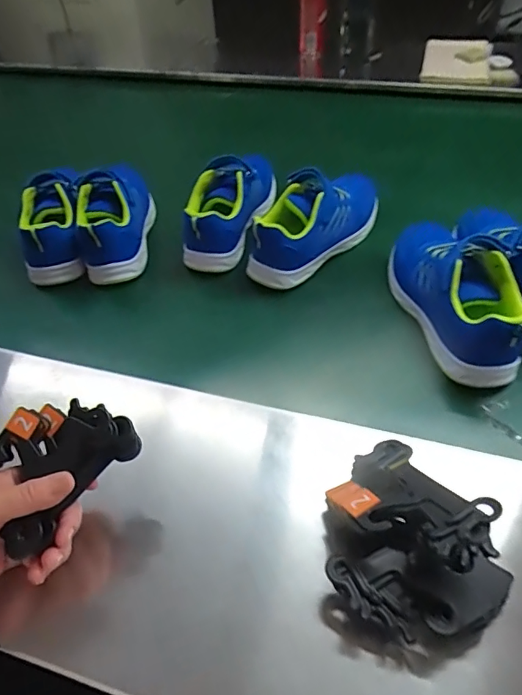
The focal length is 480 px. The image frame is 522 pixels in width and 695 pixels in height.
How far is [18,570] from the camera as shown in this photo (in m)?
0.377

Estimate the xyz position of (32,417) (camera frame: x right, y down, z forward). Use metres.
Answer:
(-0.171, 0.052, 0.358)

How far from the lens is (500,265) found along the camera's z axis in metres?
0.482

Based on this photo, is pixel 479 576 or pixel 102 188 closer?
pixel 479 576

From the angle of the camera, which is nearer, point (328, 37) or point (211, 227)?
point (211, 227)

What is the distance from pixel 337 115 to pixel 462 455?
0.810m

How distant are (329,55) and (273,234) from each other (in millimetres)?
679

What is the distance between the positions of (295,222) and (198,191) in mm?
132

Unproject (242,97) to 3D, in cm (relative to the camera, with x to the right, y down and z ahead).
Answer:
(-3.8, -49.8, 96.0)

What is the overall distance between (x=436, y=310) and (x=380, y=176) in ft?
2.168

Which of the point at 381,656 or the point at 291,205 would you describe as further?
the point at 291,205

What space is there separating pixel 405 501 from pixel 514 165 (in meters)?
0.872

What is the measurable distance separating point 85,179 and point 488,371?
1.766ft

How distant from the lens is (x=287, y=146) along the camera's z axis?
1053 millimetres

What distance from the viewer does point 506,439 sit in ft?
1.458

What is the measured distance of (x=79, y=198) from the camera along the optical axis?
617 millimetres

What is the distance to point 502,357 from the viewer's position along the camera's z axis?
18.25 inches

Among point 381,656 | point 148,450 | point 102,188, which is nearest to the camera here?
point 381,656

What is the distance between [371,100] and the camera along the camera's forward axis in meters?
0.957

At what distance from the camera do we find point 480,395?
48.2 centimetres

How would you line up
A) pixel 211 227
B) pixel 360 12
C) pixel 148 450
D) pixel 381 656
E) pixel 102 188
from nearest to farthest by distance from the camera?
pixel 381 656
pixel 211 227
pixel 102 188
pixel 360 12
pixel 148 450

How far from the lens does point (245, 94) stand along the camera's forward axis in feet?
3.130

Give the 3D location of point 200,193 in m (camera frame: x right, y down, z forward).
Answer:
(-0.079, -0.201, 0.630)
